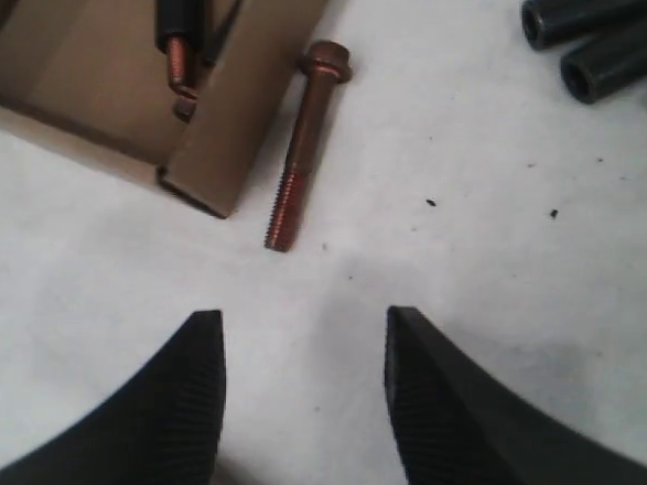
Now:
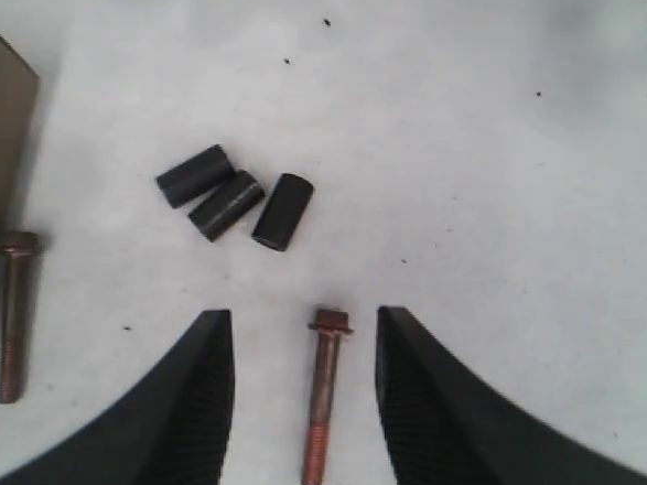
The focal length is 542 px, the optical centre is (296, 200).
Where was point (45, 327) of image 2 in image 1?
[333, 174]
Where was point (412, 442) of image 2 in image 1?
on the gripper
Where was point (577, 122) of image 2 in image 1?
out of view
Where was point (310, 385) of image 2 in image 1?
out of view
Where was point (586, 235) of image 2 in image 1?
out of view
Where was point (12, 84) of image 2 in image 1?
out of view
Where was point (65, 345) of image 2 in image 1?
[353, 201]
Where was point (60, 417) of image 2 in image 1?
[329, 287]
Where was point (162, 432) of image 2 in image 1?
on the gripper
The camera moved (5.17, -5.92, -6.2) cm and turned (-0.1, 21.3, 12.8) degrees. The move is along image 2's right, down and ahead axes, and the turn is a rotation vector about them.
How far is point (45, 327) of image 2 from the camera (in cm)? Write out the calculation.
In image 1: (333, 174)
Lens distortion: small
Without the rotation = (333, 174) rotated by (0.1, -21.3, -12.8) degrees = (121, 187)
Parallax in y = 187 - 327 = -140 px
Pixels from centre = 187 - 200 = -13 px
Depth = (focal length * move down - pixels from centre * move ahead) / parallax = (542 * (-5.92) - (-13) * (-6.2)) / (-140) = (-3208.64 - 80.6) / (-140) = -3289.24 / (-140) = 23.5 cm
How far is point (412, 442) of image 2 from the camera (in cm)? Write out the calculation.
In image 1: it moves with the camera, so can't triangulate
Depth ~ 9.0 cm
